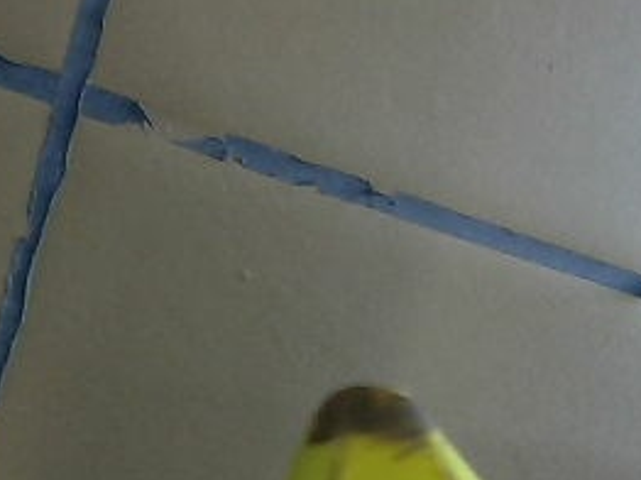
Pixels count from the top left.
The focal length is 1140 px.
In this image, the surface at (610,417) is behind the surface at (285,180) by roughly 0.119 meters.
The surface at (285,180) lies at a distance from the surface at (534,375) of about 0.160 meters.
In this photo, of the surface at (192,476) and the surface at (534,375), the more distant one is the surface at (534,375).
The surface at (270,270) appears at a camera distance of 0.413 meters.
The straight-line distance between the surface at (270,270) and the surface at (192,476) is 0.079 meters.
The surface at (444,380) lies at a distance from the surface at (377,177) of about 0.093 meters.
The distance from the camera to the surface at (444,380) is 0.468 meters.
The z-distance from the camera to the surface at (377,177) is 0.436 meters.
